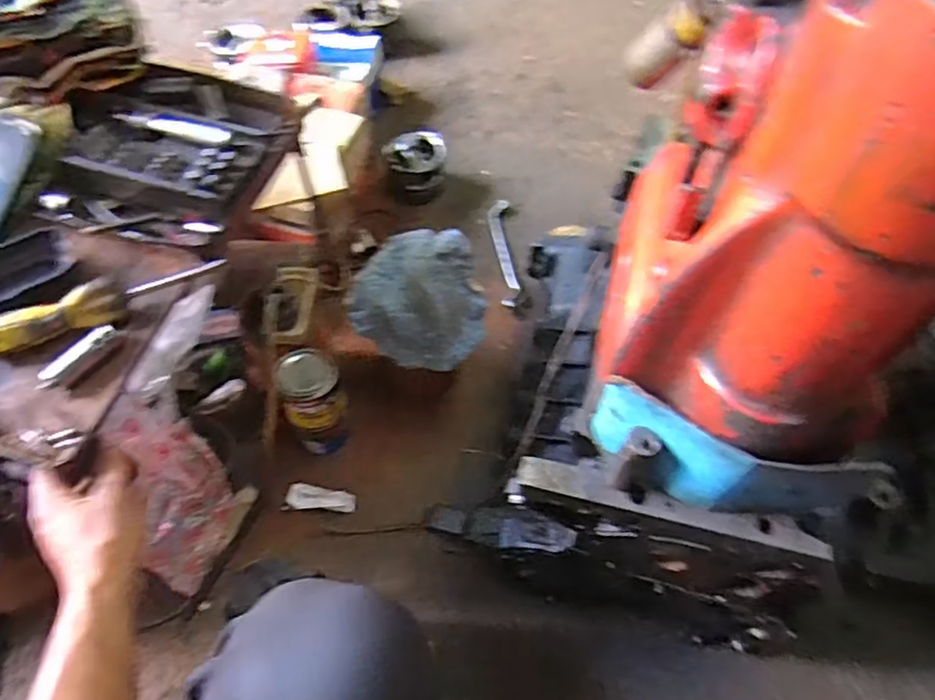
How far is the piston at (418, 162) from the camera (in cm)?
108.1
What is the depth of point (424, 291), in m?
0.707
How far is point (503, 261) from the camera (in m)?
1.012
